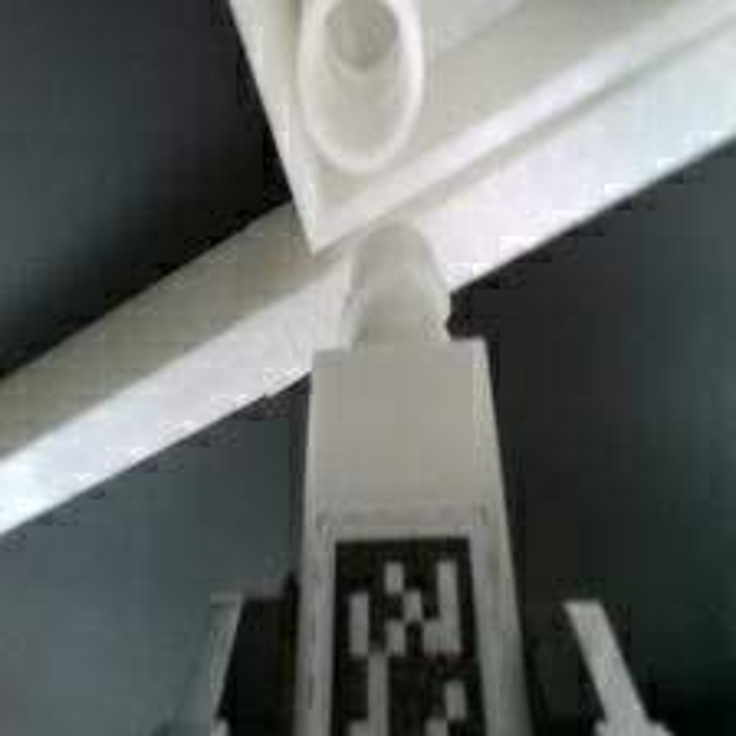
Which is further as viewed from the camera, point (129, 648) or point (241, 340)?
point (129, 648)

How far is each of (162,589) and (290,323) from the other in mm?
173

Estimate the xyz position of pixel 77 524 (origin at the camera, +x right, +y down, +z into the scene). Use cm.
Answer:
(-15.1, 4.6, 26.6)

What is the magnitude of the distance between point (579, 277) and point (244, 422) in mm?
148

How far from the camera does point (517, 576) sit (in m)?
0.295

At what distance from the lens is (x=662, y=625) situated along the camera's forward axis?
326mm

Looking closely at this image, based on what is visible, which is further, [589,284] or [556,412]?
[556,412]

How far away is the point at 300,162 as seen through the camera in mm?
147

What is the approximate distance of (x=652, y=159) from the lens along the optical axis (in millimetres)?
151

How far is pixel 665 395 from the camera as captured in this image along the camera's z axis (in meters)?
0.237

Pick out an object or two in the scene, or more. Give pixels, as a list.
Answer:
- leg (395, 543)

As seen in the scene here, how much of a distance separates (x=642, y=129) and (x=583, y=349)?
8.5 cm

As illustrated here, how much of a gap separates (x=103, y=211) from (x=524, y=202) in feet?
0.478

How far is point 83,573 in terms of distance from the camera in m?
0.286

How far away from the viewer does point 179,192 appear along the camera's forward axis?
0.608 feet

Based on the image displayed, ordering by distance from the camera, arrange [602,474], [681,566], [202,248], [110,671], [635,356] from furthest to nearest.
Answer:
[110,671]
[681,566]
[602,474]
[635,356]
[202,248]

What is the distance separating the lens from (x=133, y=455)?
196mm

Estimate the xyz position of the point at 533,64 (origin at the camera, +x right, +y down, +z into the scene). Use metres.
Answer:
(0.046, -0.048, 0.148)
